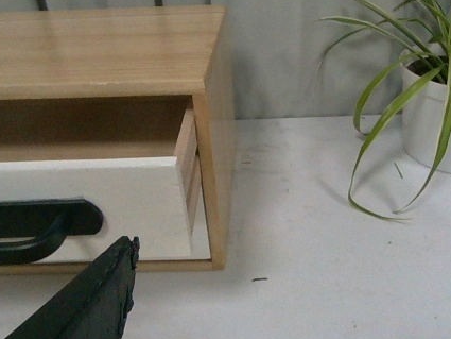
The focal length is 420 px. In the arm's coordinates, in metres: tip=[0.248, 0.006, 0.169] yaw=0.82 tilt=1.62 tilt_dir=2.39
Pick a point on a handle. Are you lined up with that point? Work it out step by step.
Handle: at (1, 232)
Going straight down, the gripper lands: below the picture
Error right in the picture ≈ -0.178 m
Error up in the picture ≈ 0.136 m
Picture right, in the arm's axes = (cos(yaw), sin(yaw)) = (cos(0.82), sin(0.82)) = (0.682, 0.731)
Picture up, in the arm's axes = (-sin(yaw), cos(yaw)) = (-0.731, 0.682)
Move = error right × picture right + error up × picture up = -0.178 × (0.682, 0.731) + 0.136 × (-0.731, 0.682) = (-0.221, -0.037) m
Target = tip + move = (0.248, 0.006) + (-0.221, -0.037) = (0.027, -0.031) m
Distance to move = √((-0.221)² + (-0.037)²) = 0.224 m
Lined up (within 0.02 m)? 0.224 ≥ 0.02, so no
